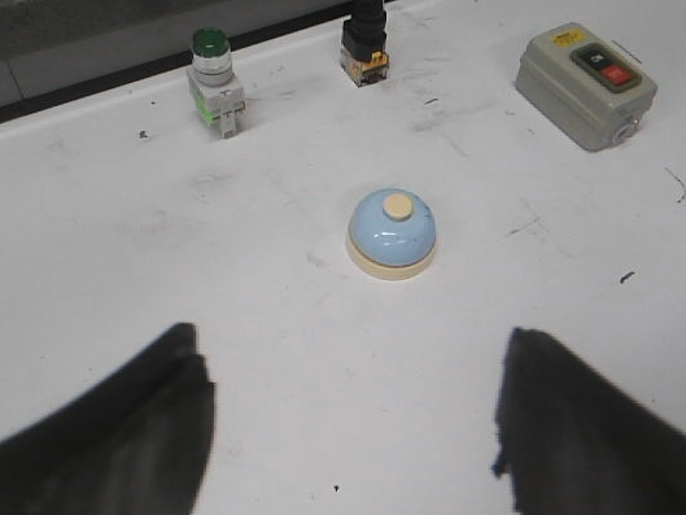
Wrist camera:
[request] camera-to-point (177, 30) minus camera-to-point (567, 448)?
A: 42.3cm B: 19.2cm C: 28.5cm D: 62.8cm
[reply] A
[request] Camera distance of the bell near (390, 235)?
A: 40.9cm B: 28.3cm
[reply] A
[request] What is the depth value of point (149, 260)?
A: 42.8cm B: 25.9cm
[reply] A
[request] Verify: point (464, 397) has smaller depth from the camera than point (134, 178).
A: Yes B: No
[reply] A
